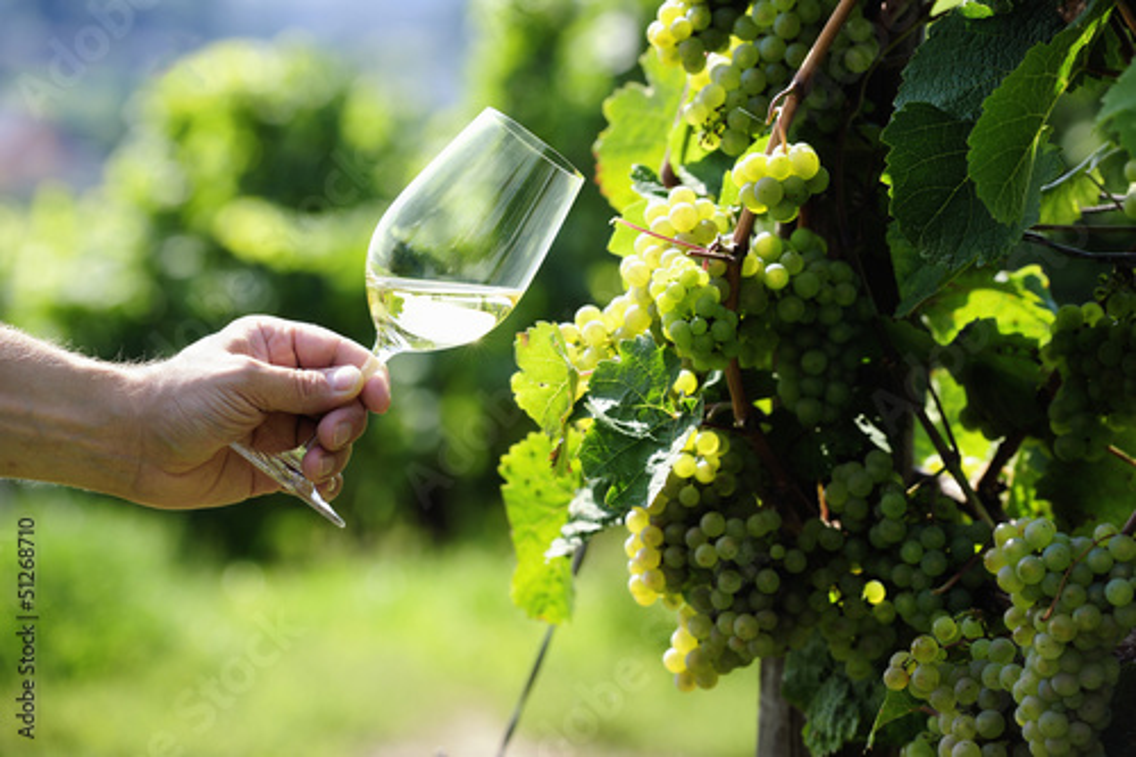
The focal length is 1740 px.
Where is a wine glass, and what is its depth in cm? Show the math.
Pixel: (455, 255)
Edges: (282, 487), (537, 142)
Apparent size = √((537 − 282)² + (487 − 142)²) = 429 px
Actual size ≈ 19.5 cm
Depth = focal length × actual size / apparent size = 1740 × 19.5 / 429 = 79.1 cm
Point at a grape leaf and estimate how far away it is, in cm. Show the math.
Pixel: (537, 528)
Edges: (530, 435), (548, 621)
Apparent size = √((548 − 530)² + (621 − 435)²) = 187 px
Actual size ≈ 9.0 cm
Depth = focal length × actual size / apparent size = 1740 × 9.0 / 187 = 83.7 cm
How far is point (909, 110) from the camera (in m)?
0.682
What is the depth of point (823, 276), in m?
0.727
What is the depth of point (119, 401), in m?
0.879
